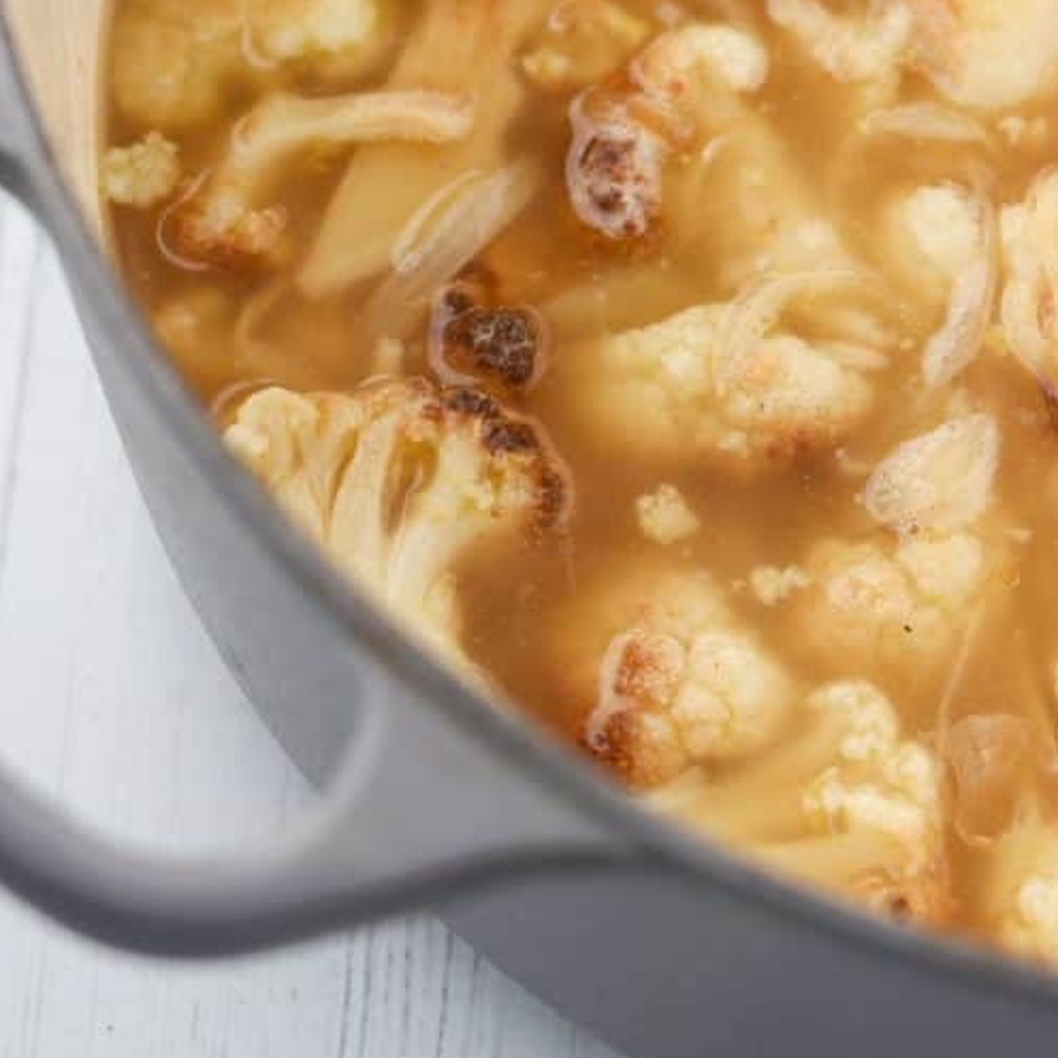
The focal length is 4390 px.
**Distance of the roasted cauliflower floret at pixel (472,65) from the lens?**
51.5 centimeters.

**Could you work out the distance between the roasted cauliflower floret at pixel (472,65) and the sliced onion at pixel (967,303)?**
6.4 centimeters.

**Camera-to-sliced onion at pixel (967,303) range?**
50.0 centimeters.

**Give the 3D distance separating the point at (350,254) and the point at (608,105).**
3.6 centimeters.

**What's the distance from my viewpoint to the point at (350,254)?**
50.4 centimeters.

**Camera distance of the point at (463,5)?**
51.9 centimeters.

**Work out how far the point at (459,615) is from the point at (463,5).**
7.6 centimeters.

